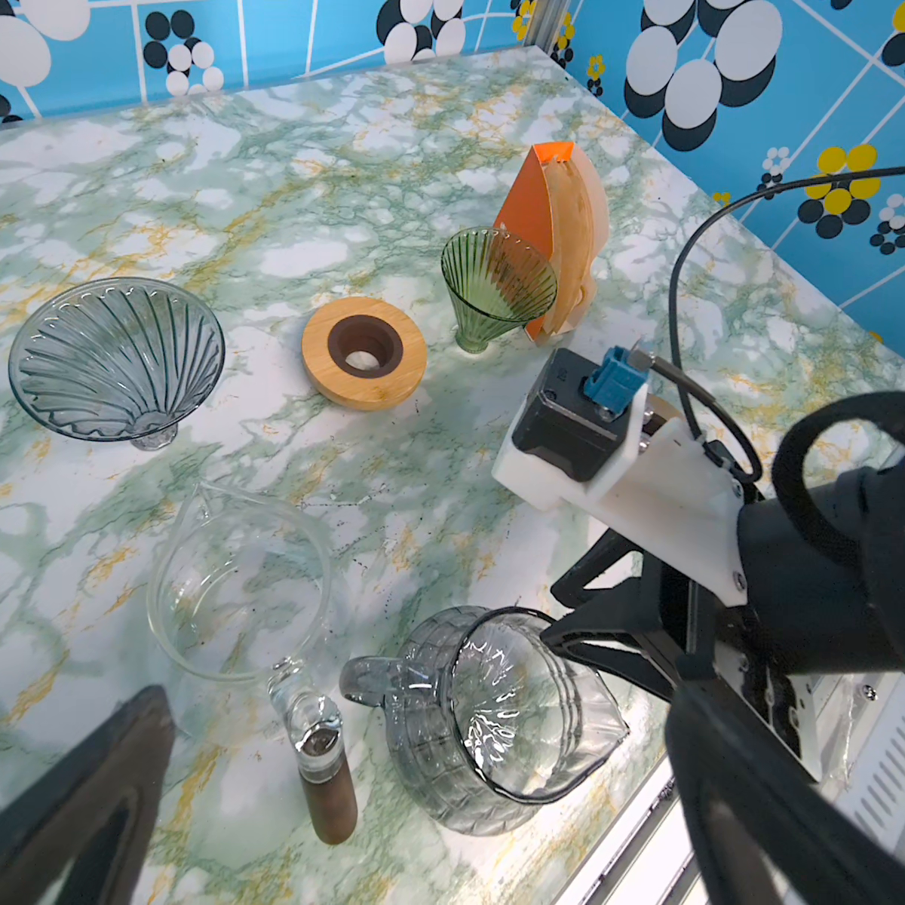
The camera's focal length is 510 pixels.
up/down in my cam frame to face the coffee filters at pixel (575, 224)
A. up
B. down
A
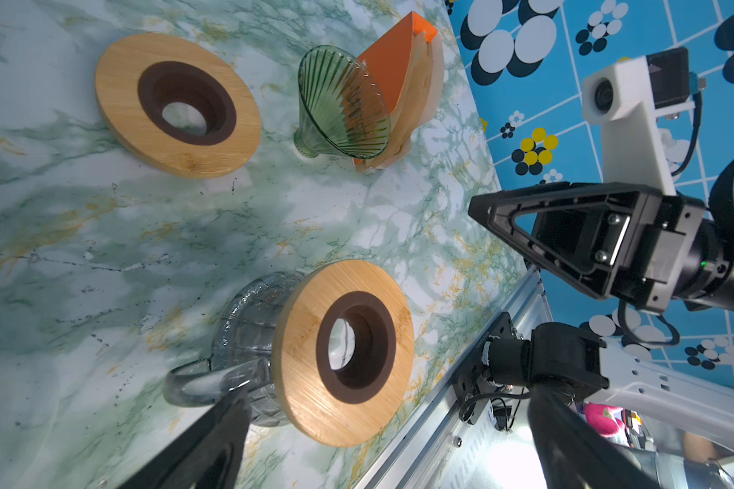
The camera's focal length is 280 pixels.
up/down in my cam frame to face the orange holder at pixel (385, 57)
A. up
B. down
A
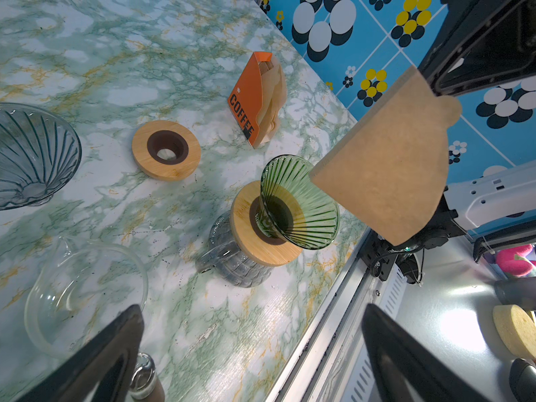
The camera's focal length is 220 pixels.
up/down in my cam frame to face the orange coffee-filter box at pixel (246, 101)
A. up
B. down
A
